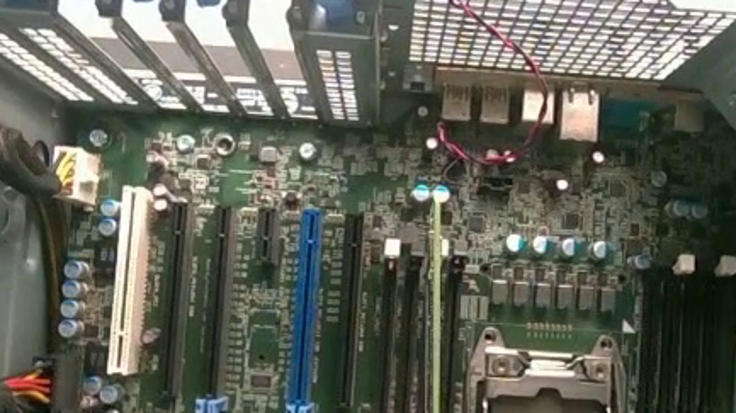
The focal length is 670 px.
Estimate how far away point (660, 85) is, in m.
0.298
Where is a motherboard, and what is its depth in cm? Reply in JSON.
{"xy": [254, 303], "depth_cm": 32.1}
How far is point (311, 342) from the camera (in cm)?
31.5
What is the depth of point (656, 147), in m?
0.330
